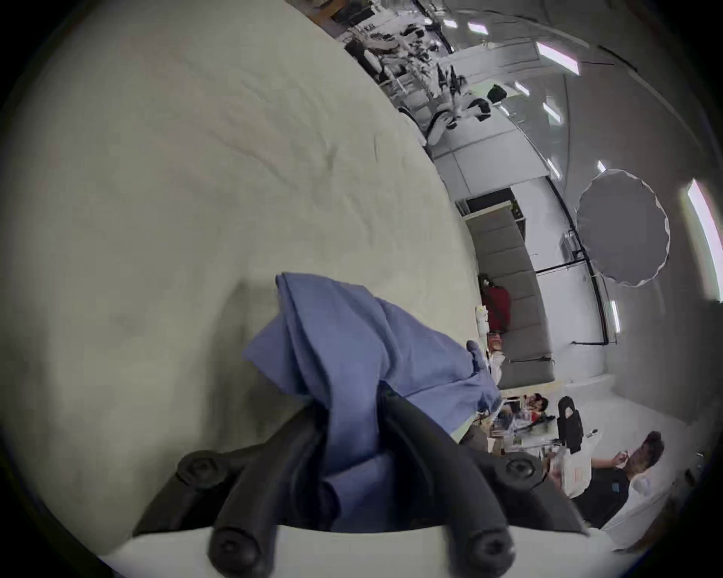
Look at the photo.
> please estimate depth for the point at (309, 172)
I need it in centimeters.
Along the camera's viewing axis, the point at (309, 172) is 15.9 cm out.
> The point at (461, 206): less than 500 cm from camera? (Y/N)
Y
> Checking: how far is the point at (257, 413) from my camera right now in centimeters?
Along the camera's viewing axis, the point at (257, 413) is 8.7 cm out.
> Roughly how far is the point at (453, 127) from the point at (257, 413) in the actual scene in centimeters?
The point at (453, 127) and the point at (257, 413) sit about 295.4 cm from each other.
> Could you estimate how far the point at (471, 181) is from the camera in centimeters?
From the look of it, the point at (471, 181) is 252.1 cm from the camera.
